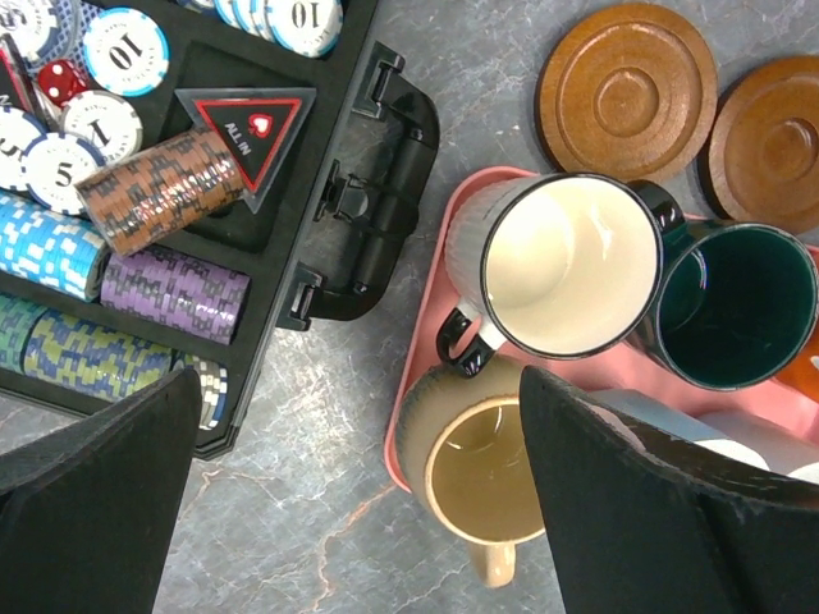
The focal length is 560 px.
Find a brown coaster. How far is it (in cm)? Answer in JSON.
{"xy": [628, 82], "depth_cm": 33.2}
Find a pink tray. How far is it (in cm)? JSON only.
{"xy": [621, 367], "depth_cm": 37.3}
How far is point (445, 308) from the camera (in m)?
0.35
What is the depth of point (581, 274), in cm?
32.5
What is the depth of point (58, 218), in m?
0.28
